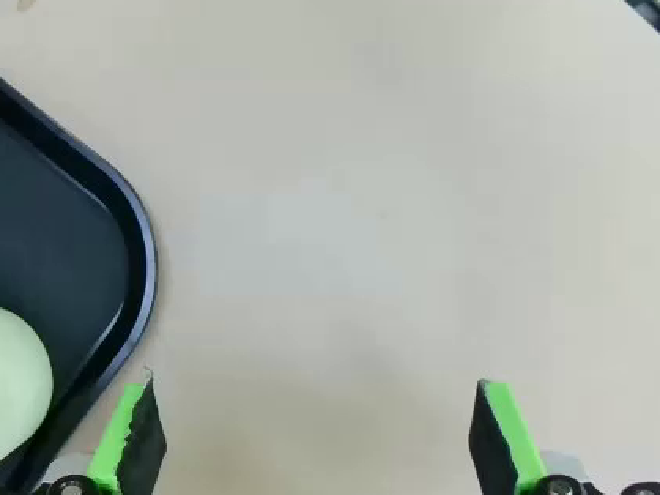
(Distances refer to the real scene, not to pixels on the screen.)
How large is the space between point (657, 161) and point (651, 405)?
0.472ft

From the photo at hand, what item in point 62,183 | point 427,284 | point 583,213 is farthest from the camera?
point 583,213

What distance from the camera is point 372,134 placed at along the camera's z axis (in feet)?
0.893

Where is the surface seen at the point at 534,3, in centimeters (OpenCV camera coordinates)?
(12.3, -14.3, 30.3)

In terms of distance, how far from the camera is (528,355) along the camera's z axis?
27.1cm

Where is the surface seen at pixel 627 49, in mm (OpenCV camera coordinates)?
(190, -124, 313)

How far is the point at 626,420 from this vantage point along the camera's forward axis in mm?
277

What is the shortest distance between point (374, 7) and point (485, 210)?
0.397 ft

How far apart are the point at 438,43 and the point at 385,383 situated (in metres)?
0.176

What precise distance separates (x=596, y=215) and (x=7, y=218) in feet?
0.981

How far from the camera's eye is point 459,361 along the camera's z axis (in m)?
0.264

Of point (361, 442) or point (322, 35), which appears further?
point (322, 35)

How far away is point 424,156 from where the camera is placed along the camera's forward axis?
275 mm

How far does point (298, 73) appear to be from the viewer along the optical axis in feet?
0.885

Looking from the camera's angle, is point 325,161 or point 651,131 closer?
point 325,161

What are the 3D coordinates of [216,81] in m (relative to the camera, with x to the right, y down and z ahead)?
(-0.054, -0.080, 0.262)

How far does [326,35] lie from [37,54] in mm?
148

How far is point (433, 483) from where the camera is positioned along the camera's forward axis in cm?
25.4

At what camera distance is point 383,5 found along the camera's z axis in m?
0.284

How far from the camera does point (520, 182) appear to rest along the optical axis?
28.4 cm

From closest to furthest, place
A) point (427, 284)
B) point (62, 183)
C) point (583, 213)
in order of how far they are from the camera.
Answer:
point (62, 183) → point (427, 284) → point (583, 213)

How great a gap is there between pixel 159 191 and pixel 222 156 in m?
0.033
